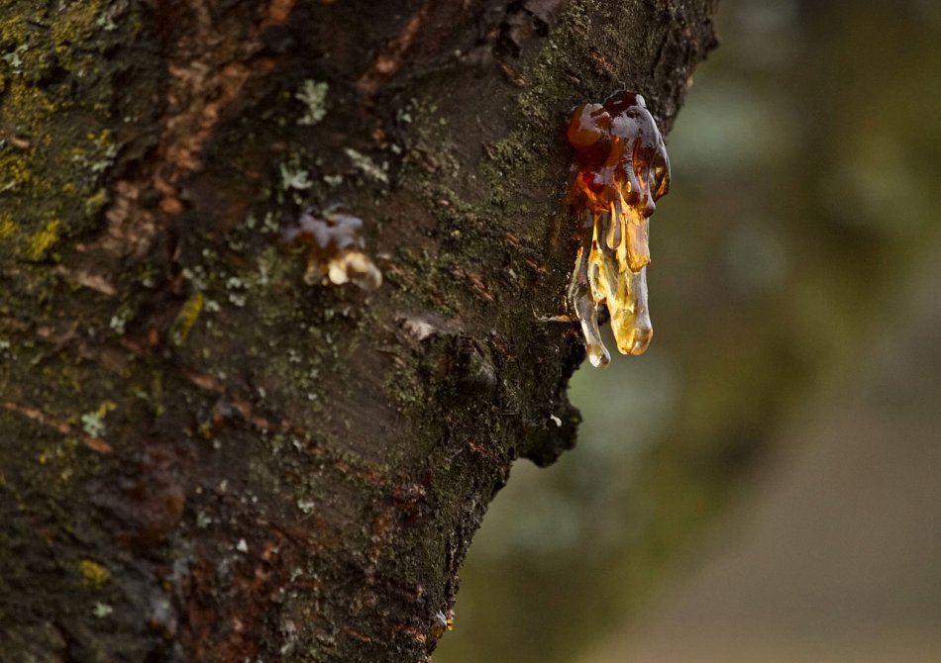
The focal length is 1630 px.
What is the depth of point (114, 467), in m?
0.272
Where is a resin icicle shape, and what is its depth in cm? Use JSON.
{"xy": [615, 217], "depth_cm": 31.8}
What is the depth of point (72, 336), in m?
0.274
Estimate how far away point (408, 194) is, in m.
0.285
